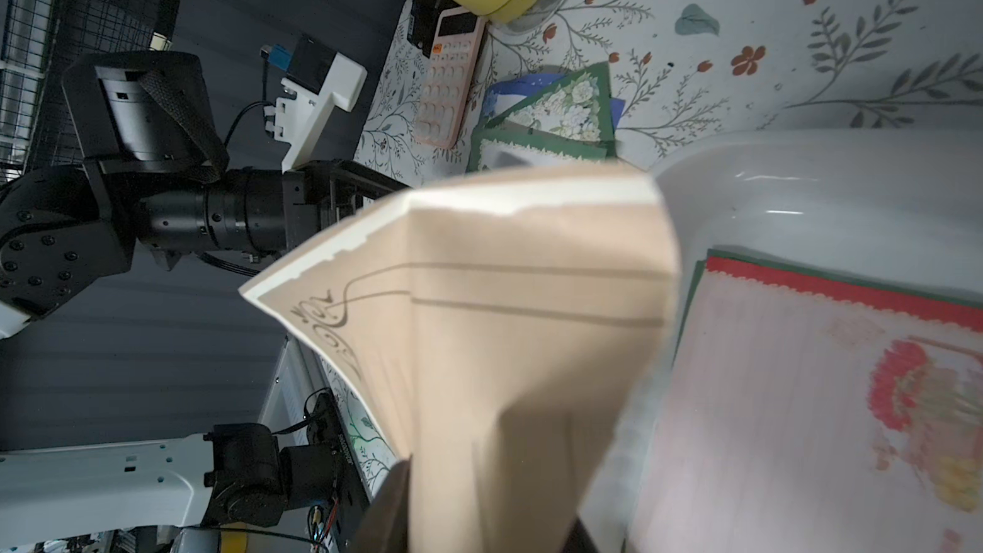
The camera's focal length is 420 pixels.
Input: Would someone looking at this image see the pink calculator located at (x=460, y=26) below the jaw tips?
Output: No.
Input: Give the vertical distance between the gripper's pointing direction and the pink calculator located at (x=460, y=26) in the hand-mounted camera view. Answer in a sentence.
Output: It's 8.0 cm up.
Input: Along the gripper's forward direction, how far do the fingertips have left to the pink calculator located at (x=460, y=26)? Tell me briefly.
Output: 43.4 cm or so.
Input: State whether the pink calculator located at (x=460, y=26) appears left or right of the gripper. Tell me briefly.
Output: My answer: left.
